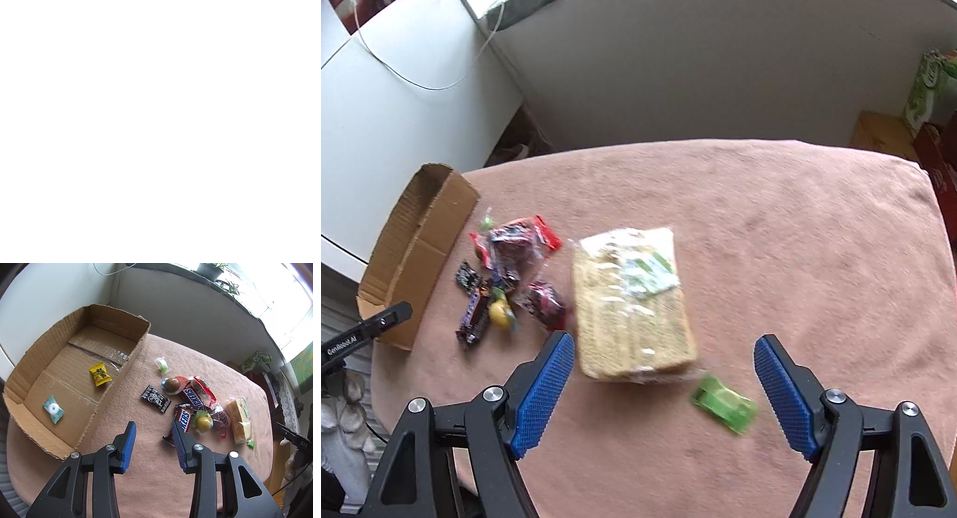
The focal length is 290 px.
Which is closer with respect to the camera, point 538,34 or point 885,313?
point 885,313

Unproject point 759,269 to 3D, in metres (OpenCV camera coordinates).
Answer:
(0.094, 0.008, 0.213)

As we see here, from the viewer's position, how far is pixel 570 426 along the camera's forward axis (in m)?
0.201

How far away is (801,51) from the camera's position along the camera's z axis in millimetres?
434

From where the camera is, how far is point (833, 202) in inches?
8.31

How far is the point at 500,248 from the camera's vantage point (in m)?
0.263

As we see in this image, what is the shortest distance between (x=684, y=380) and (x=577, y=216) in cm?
18.6

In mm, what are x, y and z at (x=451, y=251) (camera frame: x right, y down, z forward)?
(-256, -10, 330)

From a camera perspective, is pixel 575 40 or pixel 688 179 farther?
pixel 575 40

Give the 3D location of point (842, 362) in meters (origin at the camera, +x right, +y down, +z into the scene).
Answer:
(0.147, 0.076, 0.161)

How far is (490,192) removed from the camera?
35.1 centimetres

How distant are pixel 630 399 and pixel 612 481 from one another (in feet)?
0.240

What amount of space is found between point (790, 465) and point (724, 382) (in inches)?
3.33

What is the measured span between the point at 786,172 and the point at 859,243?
0.096 metres

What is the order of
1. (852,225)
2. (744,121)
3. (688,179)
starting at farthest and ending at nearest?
1. (744,121)
2. (688,179)
3. (852,225)

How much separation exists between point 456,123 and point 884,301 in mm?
809

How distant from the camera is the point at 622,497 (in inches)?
6.57

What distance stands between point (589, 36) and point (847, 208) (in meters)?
0.638

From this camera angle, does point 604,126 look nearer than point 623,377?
No

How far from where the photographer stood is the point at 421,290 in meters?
0.292

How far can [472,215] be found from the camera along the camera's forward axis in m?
0.345

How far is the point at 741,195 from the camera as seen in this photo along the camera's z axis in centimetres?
24.8

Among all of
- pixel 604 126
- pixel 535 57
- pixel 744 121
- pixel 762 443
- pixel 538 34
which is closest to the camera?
pixel 762 443
